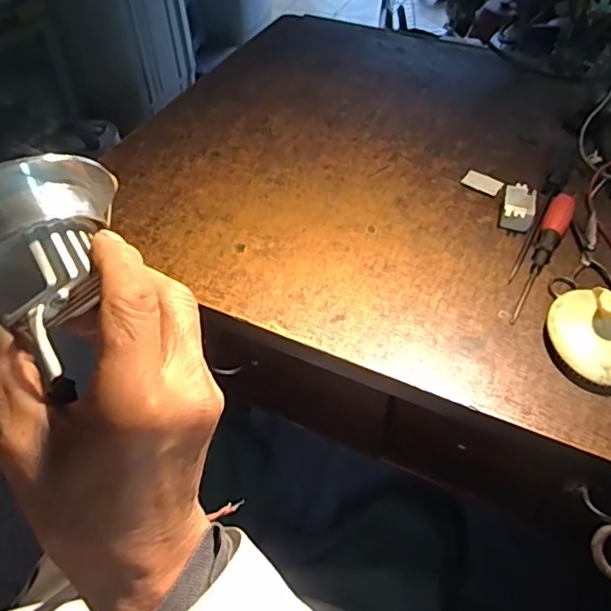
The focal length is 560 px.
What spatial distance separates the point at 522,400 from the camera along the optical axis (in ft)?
1.39

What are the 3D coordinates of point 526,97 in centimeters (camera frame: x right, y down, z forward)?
(30.0, -28.5, 75.4)

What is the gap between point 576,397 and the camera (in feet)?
1.41

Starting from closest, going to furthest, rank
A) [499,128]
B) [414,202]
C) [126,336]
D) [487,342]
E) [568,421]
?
1. [126,336]
2. [568,421]
3. [487,342]
4. [414,202]
5. [499,128]

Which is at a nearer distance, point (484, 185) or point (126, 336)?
point (126, 336)

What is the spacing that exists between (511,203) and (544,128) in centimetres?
19.0

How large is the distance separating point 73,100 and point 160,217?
175.4 cm

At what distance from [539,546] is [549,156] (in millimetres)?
740

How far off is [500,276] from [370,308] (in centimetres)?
13.0

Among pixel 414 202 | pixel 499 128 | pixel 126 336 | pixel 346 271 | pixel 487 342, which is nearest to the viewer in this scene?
pixel 126 336

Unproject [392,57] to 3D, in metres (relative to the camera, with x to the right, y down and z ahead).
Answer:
(0.129, -0.371, 0.822)

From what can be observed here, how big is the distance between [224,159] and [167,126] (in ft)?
0.30

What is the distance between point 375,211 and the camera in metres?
0.57

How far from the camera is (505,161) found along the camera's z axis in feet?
2.08

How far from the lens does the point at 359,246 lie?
533mm

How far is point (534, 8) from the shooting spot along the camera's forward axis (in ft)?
7.35

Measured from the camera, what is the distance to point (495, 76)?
0.80m

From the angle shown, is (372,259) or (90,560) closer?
(90,560)

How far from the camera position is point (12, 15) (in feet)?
5.57

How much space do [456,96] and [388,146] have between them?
17.2 centimetres

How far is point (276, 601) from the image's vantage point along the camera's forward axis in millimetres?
315

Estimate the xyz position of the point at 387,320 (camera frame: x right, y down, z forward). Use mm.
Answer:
(69, 10, 473)
